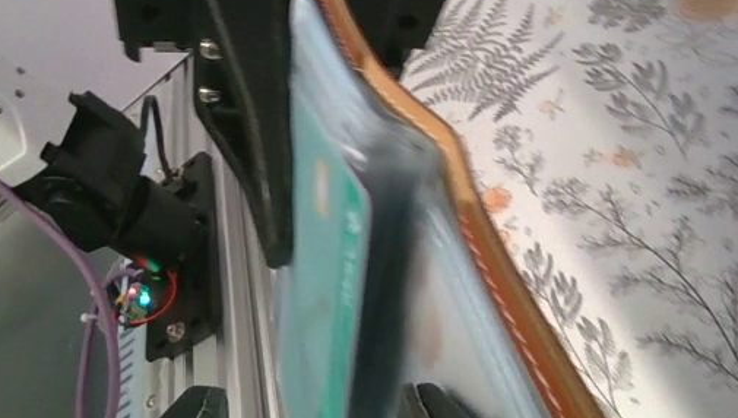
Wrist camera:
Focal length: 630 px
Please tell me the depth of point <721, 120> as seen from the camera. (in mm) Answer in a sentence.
It's roughly 314 mm from the lens.
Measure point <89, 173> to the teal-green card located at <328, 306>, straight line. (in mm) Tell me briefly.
About 339 mm apart.
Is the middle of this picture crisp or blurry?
Blurry
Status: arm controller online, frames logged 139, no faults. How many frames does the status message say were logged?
139 frames
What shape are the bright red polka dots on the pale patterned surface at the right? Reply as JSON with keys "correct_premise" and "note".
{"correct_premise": false, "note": "The surface has no red polka dots; it is printed mainly with grey ferns and leafy sprigs."}
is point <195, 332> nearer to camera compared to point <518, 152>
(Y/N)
N
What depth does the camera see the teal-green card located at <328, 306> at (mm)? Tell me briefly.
Depth: 119 mm.
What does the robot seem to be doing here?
It seems to be handling a clear plastic item with a brown stitched edge.
